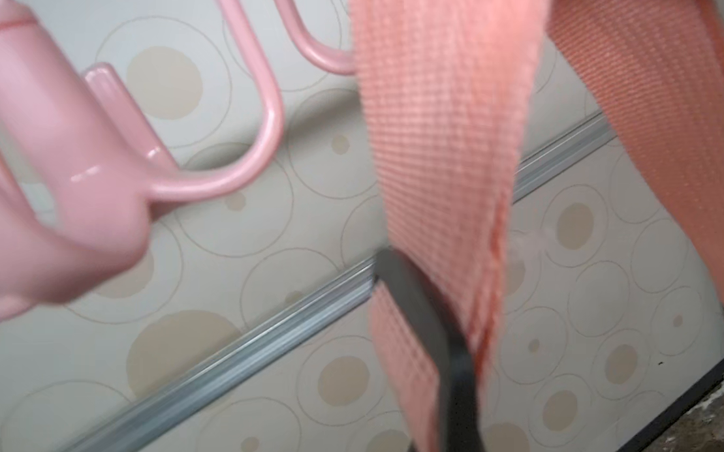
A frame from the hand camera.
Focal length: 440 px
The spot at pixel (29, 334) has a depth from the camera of 17.4 inches.
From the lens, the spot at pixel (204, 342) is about 18.6 inches away.
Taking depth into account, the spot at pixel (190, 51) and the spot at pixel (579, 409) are 24.7 inches apart.
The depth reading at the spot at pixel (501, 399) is 22.3 inches.
